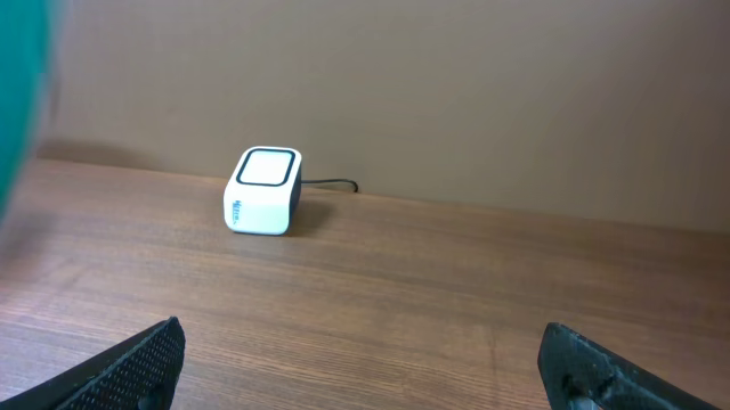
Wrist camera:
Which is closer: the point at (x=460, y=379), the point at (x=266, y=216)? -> the point at (x=460, y=379)
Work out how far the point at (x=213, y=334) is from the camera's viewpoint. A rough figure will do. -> 339 mm
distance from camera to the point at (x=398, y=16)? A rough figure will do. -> 518 mm
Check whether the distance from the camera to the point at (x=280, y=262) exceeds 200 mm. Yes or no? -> yes
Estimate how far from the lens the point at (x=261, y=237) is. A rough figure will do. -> 499 mm
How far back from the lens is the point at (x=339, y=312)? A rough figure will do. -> 373 mm
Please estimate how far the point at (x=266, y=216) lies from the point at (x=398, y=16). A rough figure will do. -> 334 mm
